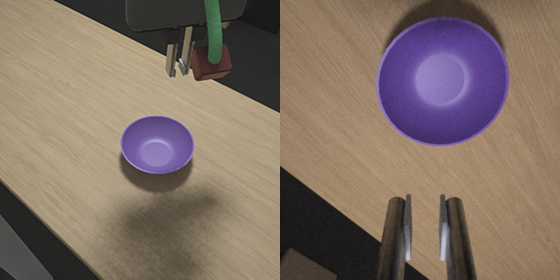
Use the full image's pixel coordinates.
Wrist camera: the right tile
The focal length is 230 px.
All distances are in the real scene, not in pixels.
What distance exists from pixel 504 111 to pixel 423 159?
136mm

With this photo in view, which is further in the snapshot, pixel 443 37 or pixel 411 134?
pixel 411 134

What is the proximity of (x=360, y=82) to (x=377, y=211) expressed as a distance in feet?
0.789

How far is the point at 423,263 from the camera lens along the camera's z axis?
0.500 metres

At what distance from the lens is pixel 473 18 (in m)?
0.248

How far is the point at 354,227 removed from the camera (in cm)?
174.5

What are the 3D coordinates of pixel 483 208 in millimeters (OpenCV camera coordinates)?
(115, 123, 404)

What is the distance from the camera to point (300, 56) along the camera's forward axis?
27.2 cm

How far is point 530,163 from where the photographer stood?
0.351m

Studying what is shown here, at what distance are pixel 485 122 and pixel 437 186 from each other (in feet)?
0.507

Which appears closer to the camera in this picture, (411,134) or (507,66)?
(507,66)

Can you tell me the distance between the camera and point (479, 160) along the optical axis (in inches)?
13.75

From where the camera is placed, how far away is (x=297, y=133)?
32.8 cm

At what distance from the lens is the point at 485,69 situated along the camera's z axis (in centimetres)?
25.9

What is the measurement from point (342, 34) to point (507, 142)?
10.24 inches

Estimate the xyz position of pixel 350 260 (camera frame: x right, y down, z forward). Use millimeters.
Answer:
(-607, 1056, 1980)
